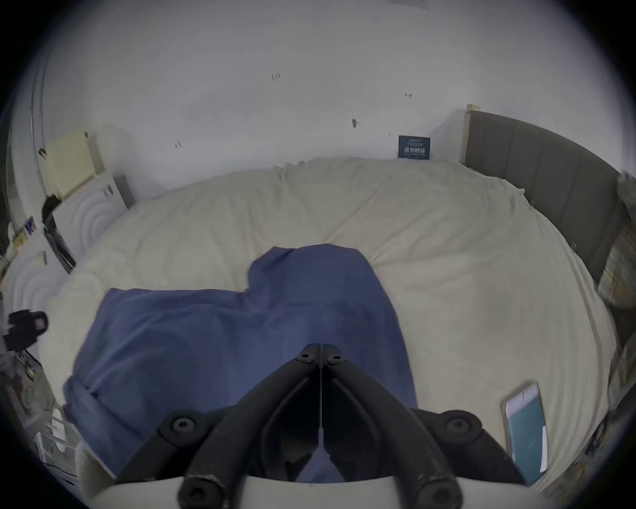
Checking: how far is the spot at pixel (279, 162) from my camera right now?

Approximately 93.4 cm.

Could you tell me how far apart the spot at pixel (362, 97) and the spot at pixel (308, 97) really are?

Looks like 24.7 cm.

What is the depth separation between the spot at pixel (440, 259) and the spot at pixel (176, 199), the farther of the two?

That's about 45.3 cm.

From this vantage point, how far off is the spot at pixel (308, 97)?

72.3 cm, roughly.

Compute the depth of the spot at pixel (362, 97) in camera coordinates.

Roughly 70.9 cm from the viewpoint.

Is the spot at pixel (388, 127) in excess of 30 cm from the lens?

yes

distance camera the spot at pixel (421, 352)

The camera is 19.5 cm from the spot at pixel (421, 352).

